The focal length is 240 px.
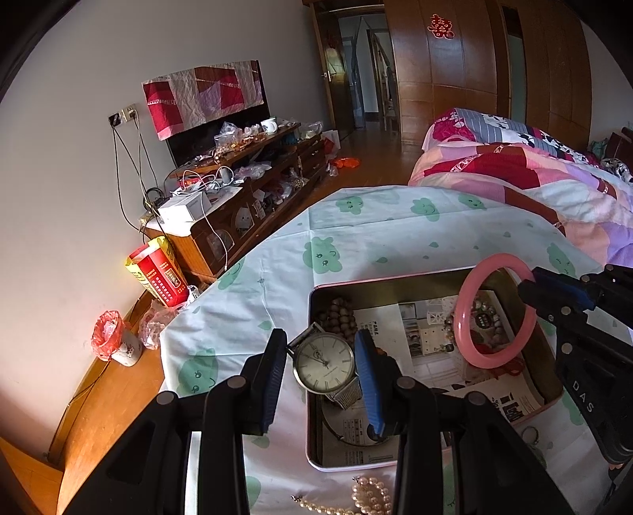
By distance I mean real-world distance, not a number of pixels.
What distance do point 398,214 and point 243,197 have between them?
40.84 inches

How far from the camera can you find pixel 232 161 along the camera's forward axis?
1051 millimetres

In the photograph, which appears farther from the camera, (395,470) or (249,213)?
(249,213)

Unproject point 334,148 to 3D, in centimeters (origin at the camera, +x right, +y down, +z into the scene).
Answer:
(18.1, -140.4, 250.5)

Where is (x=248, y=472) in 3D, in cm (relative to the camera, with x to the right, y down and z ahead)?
(-5.3, 15.1, 13.2)

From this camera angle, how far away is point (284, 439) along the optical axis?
0.523 feet

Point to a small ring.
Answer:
(532,434)

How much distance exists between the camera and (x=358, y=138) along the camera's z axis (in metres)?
3.085

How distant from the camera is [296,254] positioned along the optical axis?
1.037 feet

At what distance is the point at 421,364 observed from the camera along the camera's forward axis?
0.191m

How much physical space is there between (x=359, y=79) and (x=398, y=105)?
6.356 ft

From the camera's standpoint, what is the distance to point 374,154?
247.0cm

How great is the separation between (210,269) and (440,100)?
2.895 m

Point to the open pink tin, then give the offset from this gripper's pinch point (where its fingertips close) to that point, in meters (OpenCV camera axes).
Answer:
(396, 279), offset (0.070, -0.028, 0.083)

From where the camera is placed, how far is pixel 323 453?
5.86 inches

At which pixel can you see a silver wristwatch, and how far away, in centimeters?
(325, 367), 11.2 centimeters

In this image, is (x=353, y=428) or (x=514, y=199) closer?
(x=353, y=428)

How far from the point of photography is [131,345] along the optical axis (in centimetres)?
88.8

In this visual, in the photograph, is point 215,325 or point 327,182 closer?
point 215,325

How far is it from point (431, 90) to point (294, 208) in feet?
7.290
